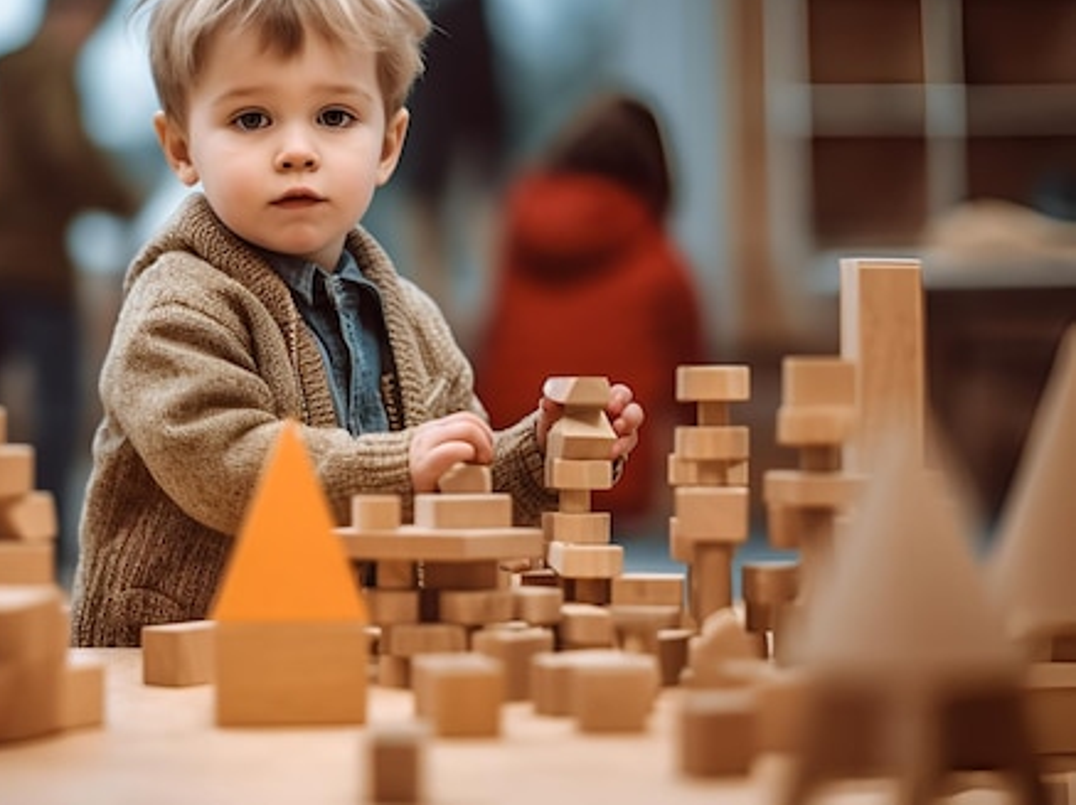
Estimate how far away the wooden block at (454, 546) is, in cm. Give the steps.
Edges: (342, 542), (543, 547)
Actual size ≈ 8.1 cm
Size in pixels = sqrt((543 - 342)^2 + (547 - 542)^2) = 201 px
Focal length ≈ 3220 px
Distance from the camera = focal length * actual size / size in pixels = 3220 * 8.1 / 201 = 129.8 cm
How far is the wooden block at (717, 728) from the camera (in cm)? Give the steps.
Edges: (717, 690), (717, 778)
Actual size ≈ 3.1 cm
Size in pixels = 778 - 690 = 88 px
Distance from the camera = focal length * actual size / size in pixels = 3220 * 3.1 / 88 = 113.4 cm
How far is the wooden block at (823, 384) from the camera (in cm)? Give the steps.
Edges: (782, 380), (855, 380)
Actual size ≈ 2.8 cm
Size in pixels = 855 - 782 = 73 px
Distance from the camera = focal length * actual size / size in pixels = 3220 * 2.8 / 73 = 123.5 cm
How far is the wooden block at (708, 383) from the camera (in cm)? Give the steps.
Edges: (675, 383), (749, 383)
Actual size ≈ 3.1 cm
Size in pixels = 749 - 675 = 74 px
Distance from the camera = focal length * actual size / size in pixels = 3220 * 3.1 / 74 = 134.9 cm
